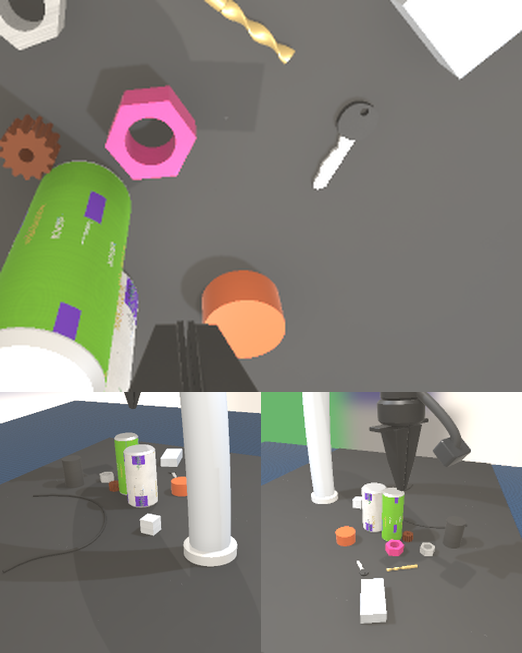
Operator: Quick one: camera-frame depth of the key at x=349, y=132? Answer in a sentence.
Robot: Along the camera's viewing axis, the key at x=349, y=132 is 28.1 cm out.
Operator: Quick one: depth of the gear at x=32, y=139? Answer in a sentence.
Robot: Along the camera's viewing axis, the gear at x=32, y=139 is 24.2 cm out.
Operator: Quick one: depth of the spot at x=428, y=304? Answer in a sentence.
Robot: Along the camera's viewing axis, the spot at x=428, y=304 is 35.5 cm out.
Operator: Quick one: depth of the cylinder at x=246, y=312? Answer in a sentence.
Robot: Along the camera's viewing axis, the cylinder at x=246, y=312 is 30.4 cm out.
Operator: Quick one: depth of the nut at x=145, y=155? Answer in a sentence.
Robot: Along the camera's viewing axis, the nut at x=145, y=155 is 26.4 cm out.
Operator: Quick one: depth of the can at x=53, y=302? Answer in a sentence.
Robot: Along the camera's viewing axis, the can at x=53, y=302 is 17.3 cm out.
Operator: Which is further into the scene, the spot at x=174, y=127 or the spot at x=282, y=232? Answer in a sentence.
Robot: Between the spot at x=282, y=232 and the spot at x=174, y=127, the one that lies farther from the camera is the spot at x=282, y=232.
